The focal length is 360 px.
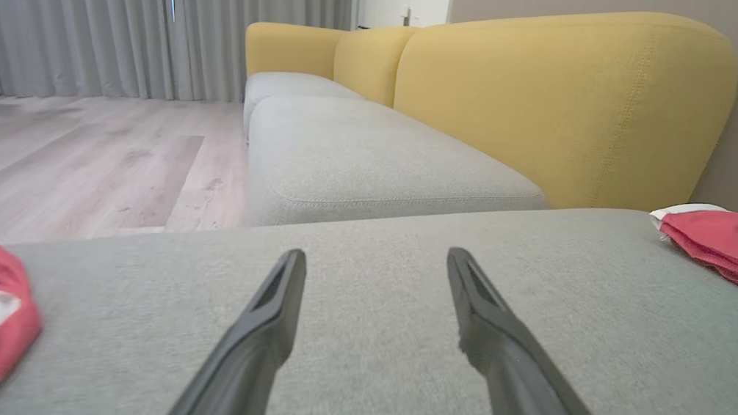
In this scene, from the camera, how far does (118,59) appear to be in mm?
2979

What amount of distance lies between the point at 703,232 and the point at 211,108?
10.494 feet

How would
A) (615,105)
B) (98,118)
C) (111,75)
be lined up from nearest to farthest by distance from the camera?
1. (615,105)
2. (98,118)
3. (111,75)

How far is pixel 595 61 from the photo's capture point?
67.8 centimetres

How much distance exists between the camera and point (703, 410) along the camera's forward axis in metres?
0.191

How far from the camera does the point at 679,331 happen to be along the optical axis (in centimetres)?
25.7

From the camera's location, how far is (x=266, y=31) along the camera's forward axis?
8.312ft

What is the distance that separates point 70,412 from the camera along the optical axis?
0.531 ft

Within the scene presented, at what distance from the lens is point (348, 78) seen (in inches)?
88.22

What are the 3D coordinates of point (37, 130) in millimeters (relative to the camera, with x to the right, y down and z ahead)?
(-1844, -433, 1976)

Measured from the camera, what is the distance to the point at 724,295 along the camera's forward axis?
31.6cm

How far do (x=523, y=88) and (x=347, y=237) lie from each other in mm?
691

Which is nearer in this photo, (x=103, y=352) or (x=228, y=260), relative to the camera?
(x=103, y=352)

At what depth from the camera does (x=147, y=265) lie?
285mm

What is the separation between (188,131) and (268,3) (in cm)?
161.2

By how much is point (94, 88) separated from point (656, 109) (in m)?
3.767

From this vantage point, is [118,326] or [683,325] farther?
[683,325]

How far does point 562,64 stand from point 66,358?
884 millimetres

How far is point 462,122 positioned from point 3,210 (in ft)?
4.826

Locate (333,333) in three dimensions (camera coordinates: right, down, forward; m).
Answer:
(-0.023, 0.082, 0.227)

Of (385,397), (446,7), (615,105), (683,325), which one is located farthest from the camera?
(446,7)

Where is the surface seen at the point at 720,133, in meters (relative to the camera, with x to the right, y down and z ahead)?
(0.707, -0.152, 0.693)

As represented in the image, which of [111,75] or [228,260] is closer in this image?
[228,260]
